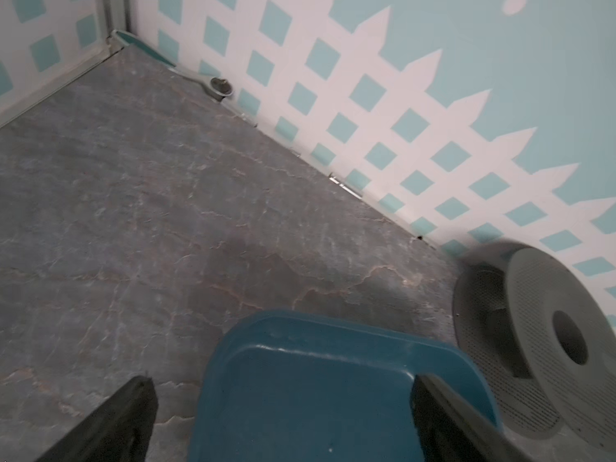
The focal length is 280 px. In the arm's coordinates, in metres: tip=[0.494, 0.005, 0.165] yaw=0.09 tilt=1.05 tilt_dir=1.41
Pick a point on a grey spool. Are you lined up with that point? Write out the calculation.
Grey spool: at (530, 296)
Spot straight below the gripper: (203, 400)
Gap right in the image ≈ 0.334 m
Gap up in the image ≈ 0.094 m
Image right, in the arm's axes = (cos(yaw), sin(yaw)) = (cos(0.09), sin(0.09)) = (0.996, 0.090)
Image up, in the arm's axes = (-sin(yaw), cos(yaw)) = (-0.090, 0.996)
Move = gap right · image right + gap up · image up = 0.334 · (0.996, 0.090) + 0.094 · (-0.090, 0.996) = (0.324, 0.124) m
New position = tip + move = (0.494, 0.005) + (0.324, 0.124) = (0.818, 0.129) m
Distance to move = √(0.324² + 0.124²) = 0.347 m
Lined up (within 0.02 m)? 0.347 ≥ 0.02, so no
